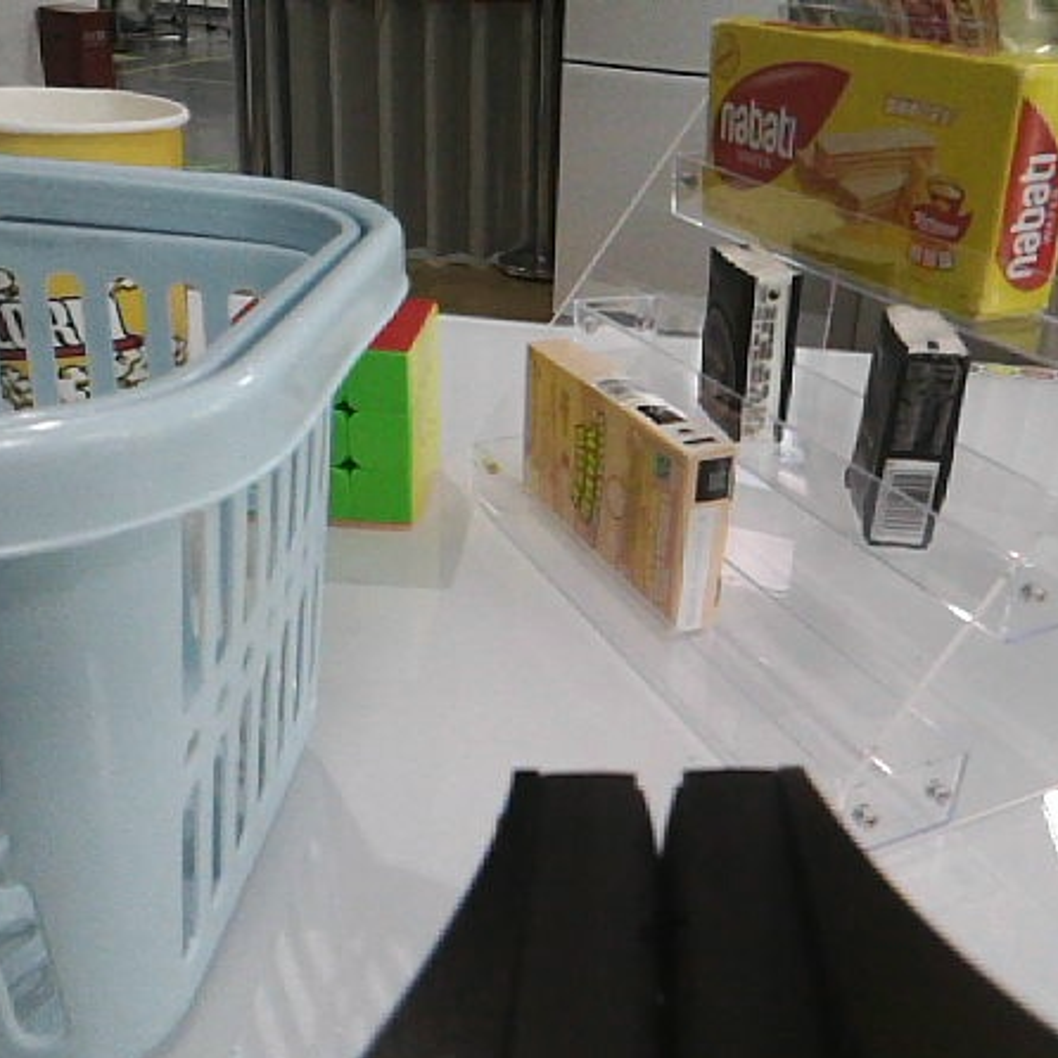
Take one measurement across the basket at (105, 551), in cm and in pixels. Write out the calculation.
Actual size ≈ 25.5 cm
Edge pixels: (145, 171), (145, 1054)
Size in the image = 1054 − 171 = 883 px
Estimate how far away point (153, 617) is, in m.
0.229
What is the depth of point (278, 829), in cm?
38.1
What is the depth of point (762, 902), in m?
0.093
